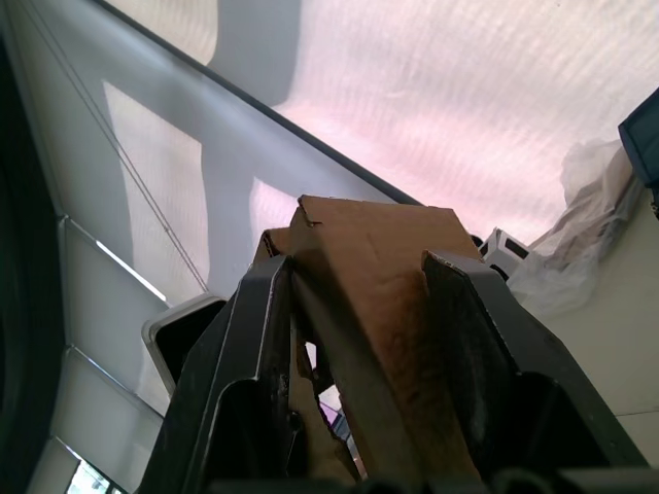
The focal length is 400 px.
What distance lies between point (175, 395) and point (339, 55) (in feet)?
3.08

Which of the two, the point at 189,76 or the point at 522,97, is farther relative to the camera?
the point at 189,76

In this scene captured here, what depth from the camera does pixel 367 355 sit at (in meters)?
0.09

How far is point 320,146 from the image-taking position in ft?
3.38

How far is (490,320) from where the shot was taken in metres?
0.07

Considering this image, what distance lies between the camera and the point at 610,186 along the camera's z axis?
47.9cm

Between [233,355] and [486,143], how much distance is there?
85.9cm

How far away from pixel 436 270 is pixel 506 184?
0.85 m

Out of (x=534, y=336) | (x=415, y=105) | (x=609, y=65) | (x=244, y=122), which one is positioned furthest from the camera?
(x=244, y=122)

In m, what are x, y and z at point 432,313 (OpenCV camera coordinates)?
(0.024, 0.016, 0.092)

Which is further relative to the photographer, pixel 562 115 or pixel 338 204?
pixel 562 115

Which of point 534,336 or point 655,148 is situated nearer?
point 534,336

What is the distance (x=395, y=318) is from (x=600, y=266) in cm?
45.5

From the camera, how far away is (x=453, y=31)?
72.0cm

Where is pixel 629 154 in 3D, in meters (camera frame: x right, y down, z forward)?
(0.321, -0.095, 0.423)

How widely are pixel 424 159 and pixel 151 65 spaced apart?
2.859ft

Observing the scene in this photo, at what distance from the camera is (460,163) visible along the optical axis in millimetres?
884

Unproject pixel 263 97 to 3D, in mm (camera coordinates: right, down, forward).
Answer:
(-179, -408, 1119)

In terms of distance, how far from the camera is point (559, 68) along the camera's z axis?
657mm

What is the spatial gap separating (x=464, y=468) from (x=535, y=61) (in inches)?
30.04

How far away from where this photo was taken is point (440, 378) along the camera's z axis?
0.280 ft

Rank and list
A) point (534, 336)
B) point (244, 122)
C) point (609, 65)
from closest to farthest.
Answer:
point (534, 336) → point (609, 65) → point (244, 122)

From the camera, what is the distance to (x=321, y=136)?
1.07m
